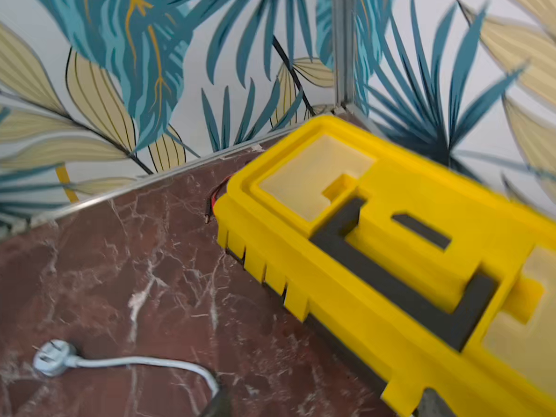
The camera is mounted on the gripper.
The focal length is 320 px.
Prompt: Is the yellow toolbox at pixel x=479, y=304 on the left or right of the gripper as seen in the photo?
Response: right

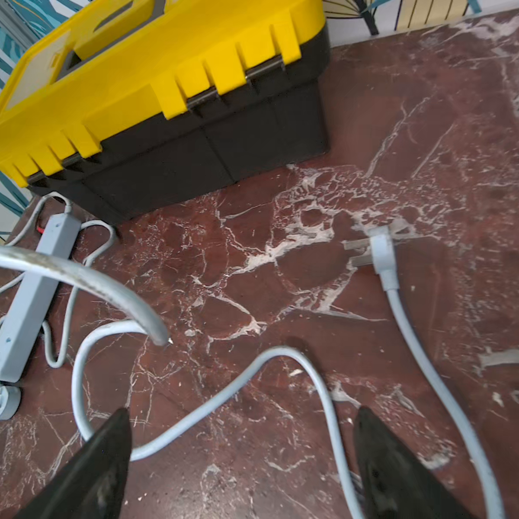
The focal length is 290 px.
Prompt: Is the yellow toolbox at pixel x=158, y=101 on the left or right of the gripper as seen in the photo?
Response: left

